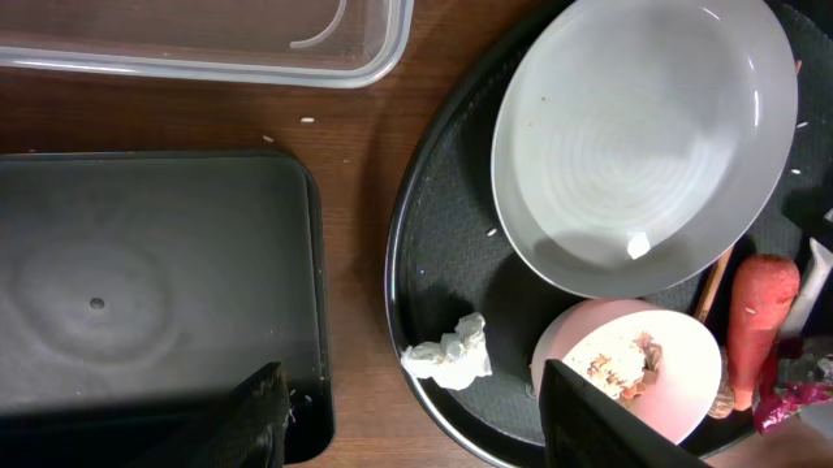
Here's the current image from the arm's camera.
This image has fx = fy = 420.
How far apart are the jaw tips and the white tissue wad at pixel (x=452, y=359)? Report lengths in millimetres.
167
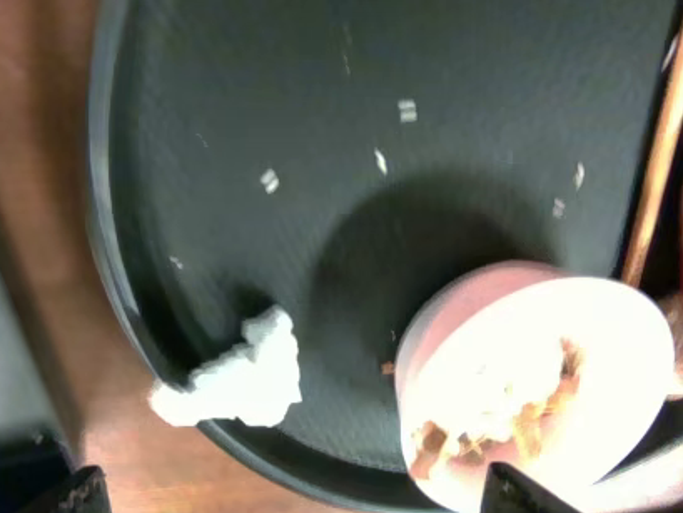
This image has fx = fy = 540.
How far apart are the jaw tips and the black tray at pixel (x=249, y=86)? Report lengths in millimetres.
151
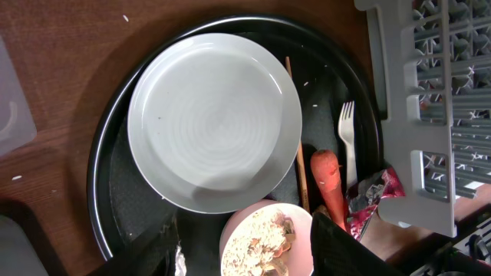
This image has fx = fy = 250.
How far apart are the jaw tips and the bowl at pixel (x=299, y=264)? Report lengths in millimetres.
246
